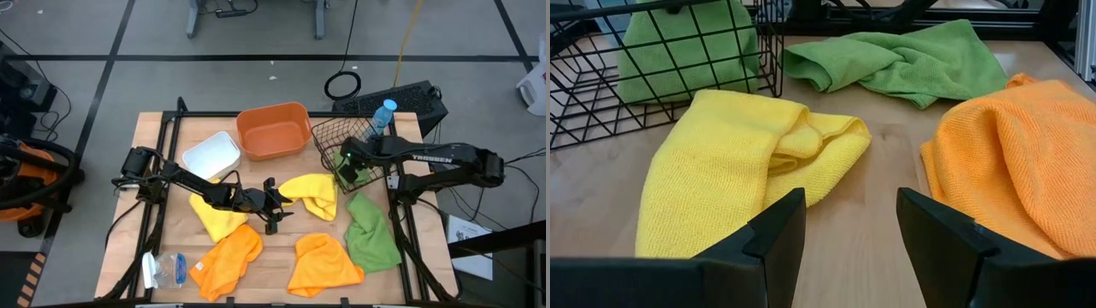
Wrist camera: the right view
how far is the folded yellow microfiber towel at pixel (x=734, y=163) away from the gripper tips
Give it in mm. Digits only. 122
